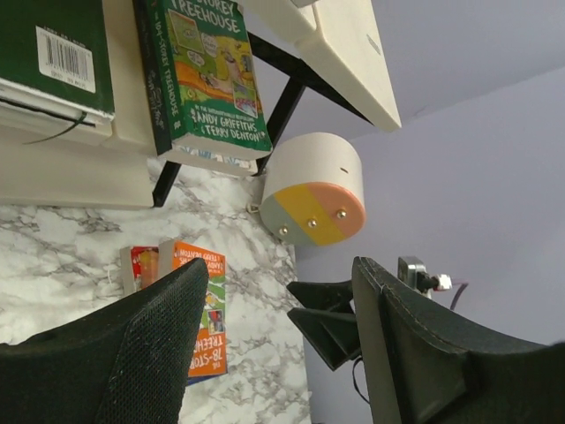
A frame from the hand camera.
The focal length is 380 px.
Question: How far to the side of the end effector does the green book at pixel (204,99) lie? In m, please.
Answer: left 0.083 m

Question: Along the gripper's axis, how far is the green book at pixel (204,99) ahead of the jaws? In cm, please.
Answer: 25.4 cm

